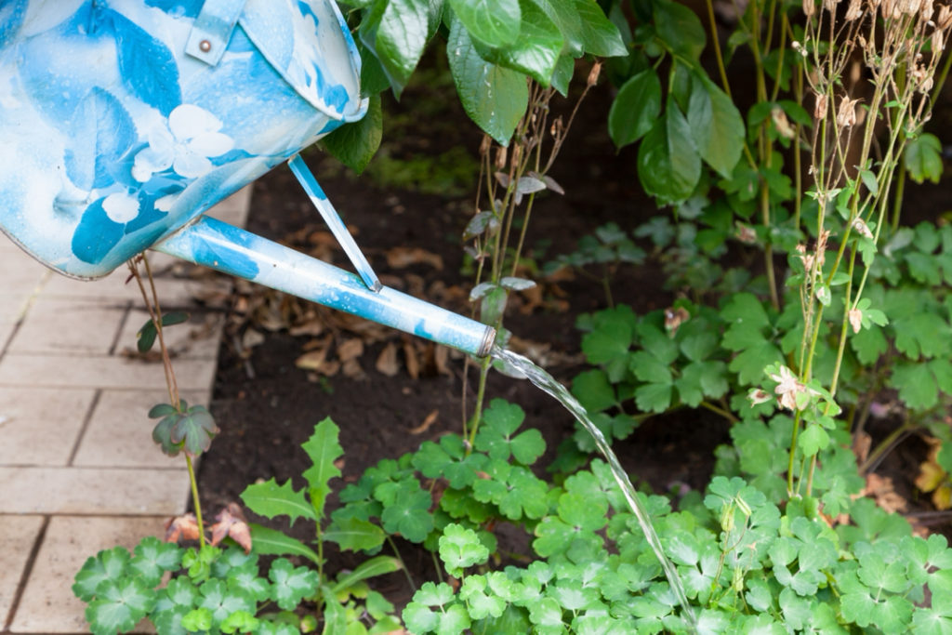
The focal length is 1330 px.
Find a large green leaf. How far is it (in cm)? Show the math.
Pixel: (485, 87)
Opposite edges: (449, 30), (514, 130)
Apparent span = sqrt((514 - 449)^2 + (130 - 30)^2) = 119 px
Actual span: about 7.7 cm
Depth = focal length * actual span / apparent span = 1330 * 7.7 / 119 = 86.1 cm
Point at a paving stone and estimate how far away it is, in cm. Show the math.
Pixel: (127, 430)
Opposite edges: (72, 463), (207, 392)
Apparent span = sqrt((207 - 72)^2 + (463 - 392)^2) = 153 px
Actual span: about 16.8 cm
Depth = focal length * actual span / apparent span = 1330 * 16.8 / 153 = 146.0 cm
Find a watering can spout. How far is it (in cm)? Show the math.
Pixel: (321, 284)
Opposite edges: (175, 233), (492, 342)
Apparent span = sqrt((492 - 175)^2 + (342 - 233)^2) = 335 px
Actual span: about 23.0 cm
Depth = focal length * actual span / apparent span = 1330 * 23.0 / 335 = 91.3 cm
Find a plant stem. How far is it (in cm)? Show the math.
Pixel: (195, 501)
Opposite edges: (187, 454), (203, 546)
Apparent span = sqrt((203 - 187)^2 + (546 - 454)^2) = 93 px
Actual span: about 8.1 cm
Depth = focal length * actual span / apparent span = 1330 * 8.1 / 93 = 115.8 cm
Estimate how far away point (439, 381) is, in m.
1.61
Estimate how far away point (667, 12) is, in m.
1.21
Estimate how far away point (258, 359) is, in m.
1.63
